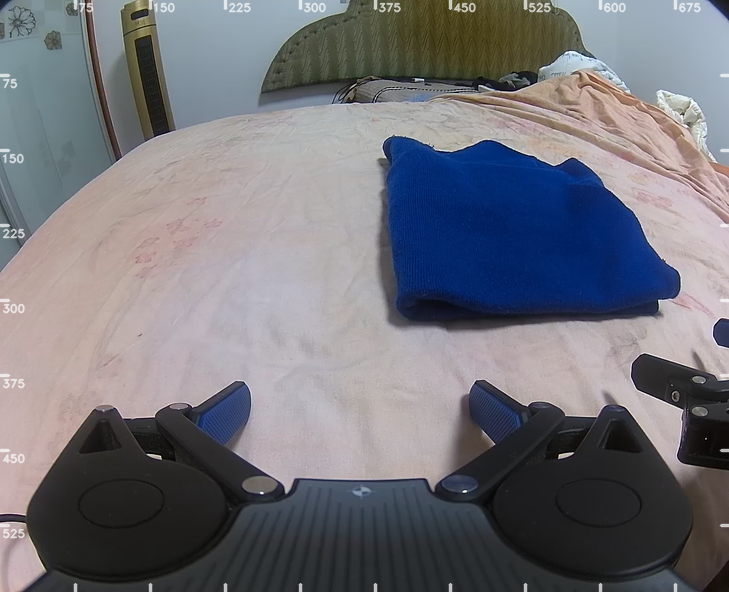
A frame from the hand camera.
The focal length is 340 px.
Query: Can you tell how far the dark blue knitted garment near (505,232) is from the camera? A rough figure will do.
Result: About 21 centimeters from the camera.
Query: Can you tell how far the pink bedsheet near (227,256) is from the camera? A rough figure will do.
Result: 25 centimeters from the camera.
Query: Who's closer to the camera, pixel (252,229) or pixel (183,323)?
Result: Pixel (183,323), it seems.
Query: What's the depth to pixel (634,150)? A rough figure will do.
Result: Roughly 42 centimeters from the viewpoint.
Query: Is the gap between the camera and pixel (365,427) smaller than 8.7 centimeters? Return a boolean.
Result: false
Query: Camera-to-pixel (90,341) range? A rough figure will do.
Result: I'd say 19 centimeters.
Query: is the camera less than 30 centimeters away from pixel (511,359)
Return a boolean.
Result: true
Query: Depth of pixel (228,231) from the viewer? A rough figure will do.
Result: The depth is 28 centimeters.
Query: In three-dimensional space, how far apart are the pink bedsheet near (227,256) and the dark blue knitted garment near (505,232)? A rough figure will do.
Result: They're about 20 centimeters apart.
